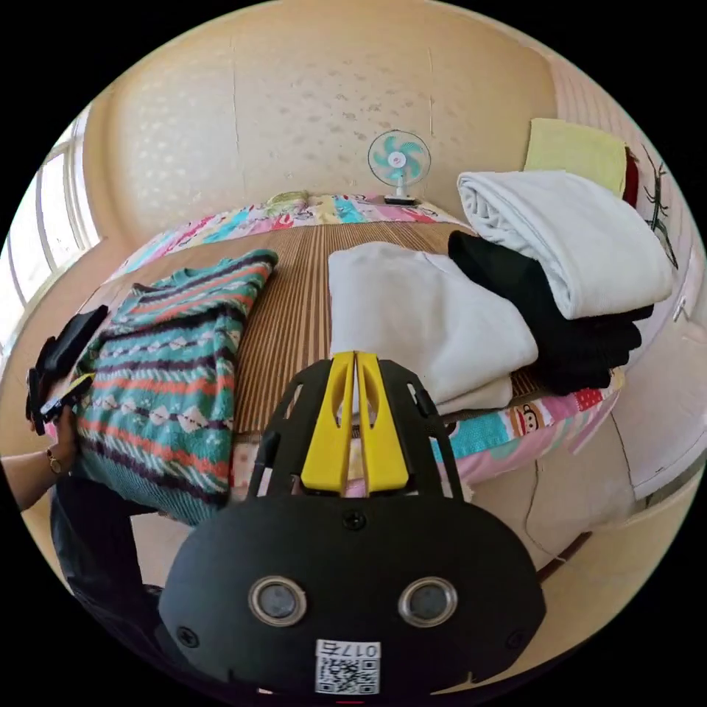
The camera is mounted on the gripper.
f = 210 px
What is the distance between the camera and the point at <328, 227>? It's roughly 0.763 m from the lens.
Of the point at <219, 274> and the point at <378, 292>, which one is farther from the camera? The point at <219, 274>.
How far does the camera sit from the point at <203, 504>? It's 0.177 m away.
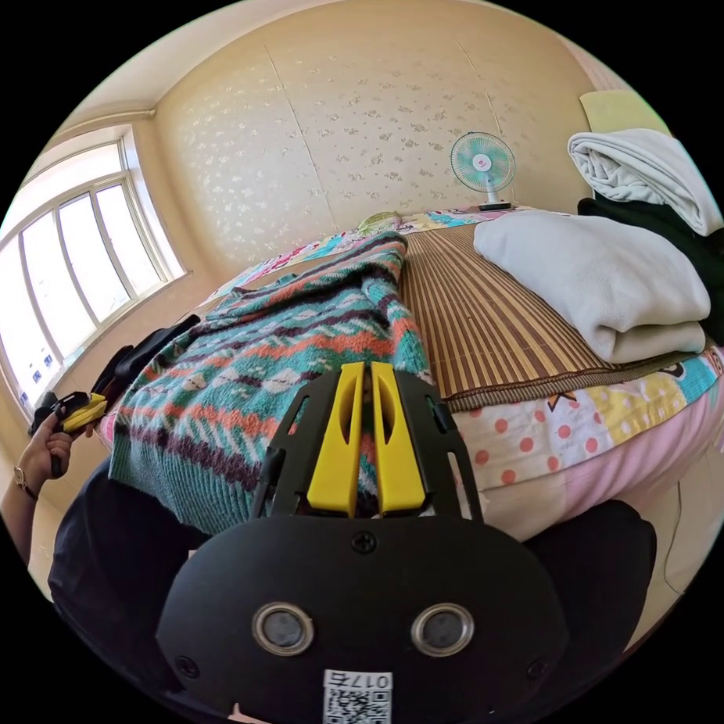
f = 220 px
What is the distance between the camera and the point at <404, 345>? It's roughly 0.174 m from the lens.
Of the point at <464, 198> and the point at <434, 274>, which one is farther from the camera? The point at <464, 198>.
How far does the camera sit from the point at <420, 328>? It's 0.237 m away.
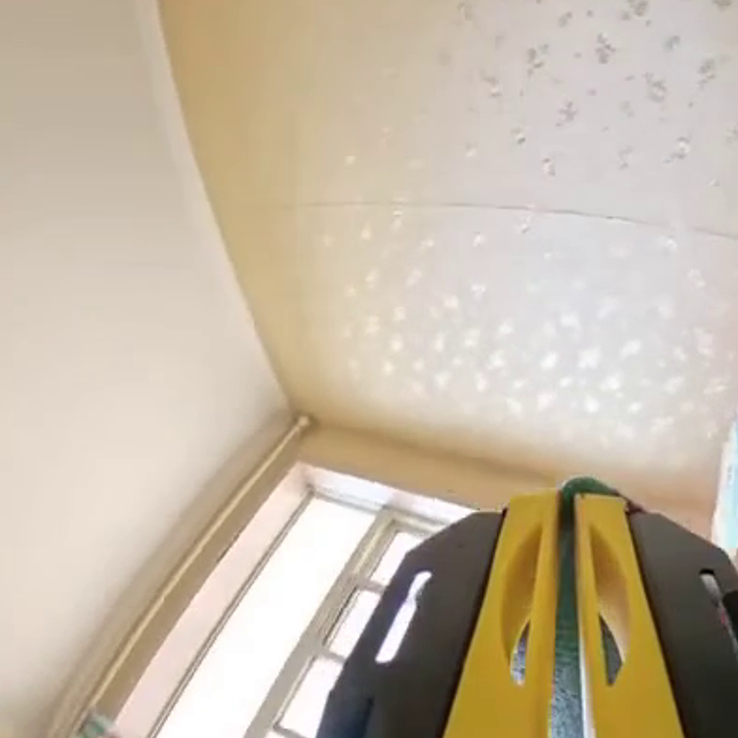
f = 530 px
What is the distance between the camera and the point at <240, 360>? It's roughly 3.253 m from the lens.
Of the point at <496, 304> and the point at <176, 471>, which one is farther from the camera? The point at <176, 471>.
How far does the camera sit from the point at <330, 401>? It's 3.324 m away.
